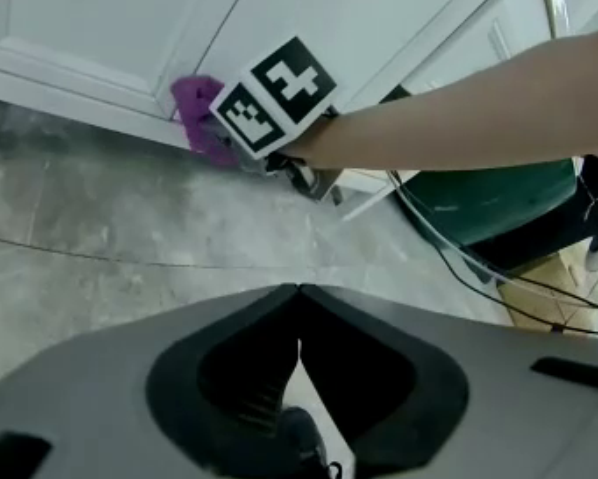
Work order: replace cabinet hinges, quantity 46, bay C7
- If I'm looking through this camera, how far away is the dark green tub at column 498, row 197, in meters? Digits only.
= 0.889
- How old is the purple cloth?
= Can't tell from the photo
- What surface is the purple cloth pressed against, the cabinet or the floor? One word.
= Cabinet
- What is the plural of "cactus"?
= Cacti or cactuses
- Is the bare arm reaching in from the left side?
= No, it reaches in from the right side.
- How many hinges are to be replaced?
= 46 hinges
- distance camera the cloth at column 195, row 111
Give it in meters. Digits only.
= 0.287
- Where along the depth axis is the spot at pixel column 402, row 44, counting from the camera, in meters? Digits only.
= 0.299
